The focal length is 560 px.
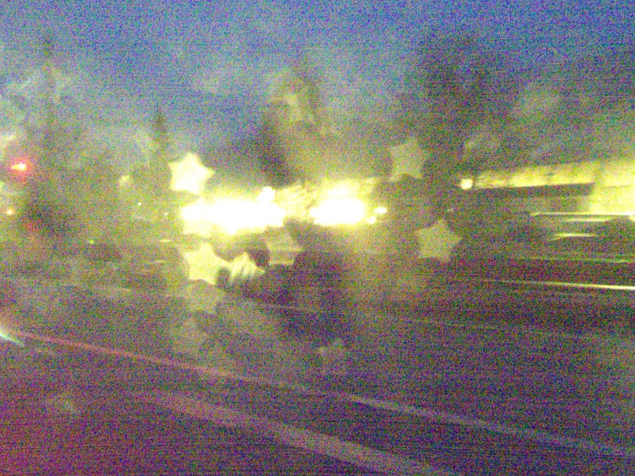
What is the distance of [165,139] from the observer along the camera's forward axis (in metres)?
62.5

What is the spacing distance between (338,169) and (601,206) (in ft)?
95.0

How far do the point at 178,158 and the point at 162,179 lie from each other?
307 cm

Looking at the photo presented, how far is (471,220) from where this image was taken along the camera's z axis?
43.8 meters

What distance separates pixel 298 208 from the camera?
44307 millimetres

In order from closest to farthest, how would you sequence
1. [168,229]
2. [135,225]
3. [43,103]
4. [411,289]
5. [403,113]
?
[411,289]
[43,103]
[403,113]
[168,229]
[135,225]

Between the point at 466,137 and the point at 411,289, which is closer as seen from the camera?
the point at 411,289

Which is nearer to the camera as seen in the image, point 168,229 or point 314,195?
point 314,195

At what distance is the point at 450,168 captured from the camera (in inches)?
1984

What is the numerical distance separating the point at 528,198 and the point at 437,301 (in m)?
60.8

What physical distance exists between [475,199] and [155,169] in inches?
1429

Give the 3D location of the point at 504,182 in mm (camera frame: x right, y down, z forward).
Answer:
(15803, -4734, 50929)

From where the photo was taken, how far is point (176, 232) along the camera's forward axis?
204 feet

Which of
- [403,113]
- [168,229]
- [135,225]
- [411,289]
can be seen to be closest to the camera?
[411,289]

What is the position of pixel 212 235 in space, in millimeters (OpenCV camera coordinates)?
(-13857, -335, 73017)

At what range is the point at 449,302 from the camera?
30.0 feet

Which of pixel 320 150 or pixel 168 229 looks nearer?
pixel 320 150

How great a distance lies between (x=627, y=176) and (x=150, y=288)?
193ft

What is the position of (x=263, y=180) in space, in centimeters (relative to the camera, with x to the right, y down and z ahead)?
(-502, -523, 5224)

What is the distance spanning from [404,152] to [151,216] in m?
28.7

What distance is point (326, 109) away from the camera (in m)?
46.8

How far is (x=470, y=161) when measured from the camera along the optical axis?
1930 inches

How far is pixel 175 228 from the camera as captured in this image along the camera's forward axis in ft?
202
